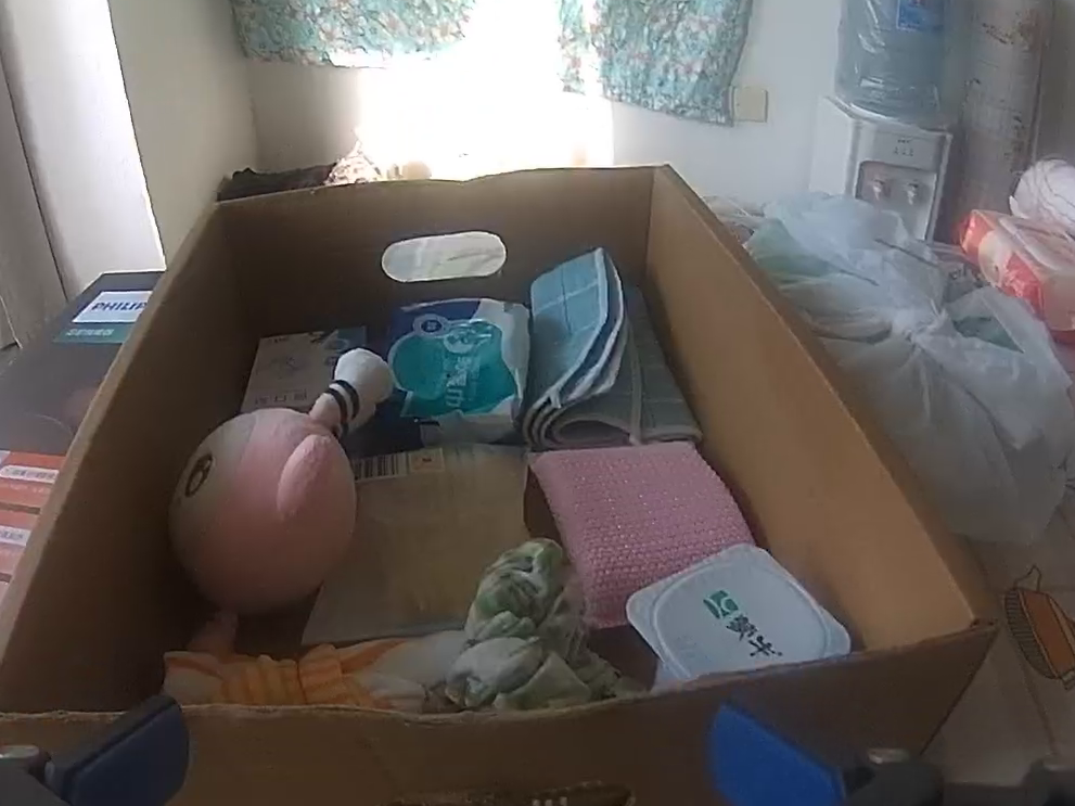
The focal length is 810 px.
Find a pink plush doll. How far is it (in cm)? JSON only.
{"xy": [264, 514], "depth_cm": 30.6}
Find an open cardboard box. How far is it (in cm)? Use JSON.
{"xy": [800, 384], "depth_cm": 30.5}
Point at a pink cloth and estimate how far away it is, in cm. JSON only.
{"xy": [638, 514], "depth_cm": 35.7}
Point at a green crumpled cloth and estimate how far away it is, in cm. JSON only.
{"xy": [521, 619], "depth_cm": 29.2}
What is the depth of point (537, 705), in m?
0.27
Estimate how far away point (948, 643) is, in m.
0.19
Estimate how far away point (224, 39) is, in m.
1.70
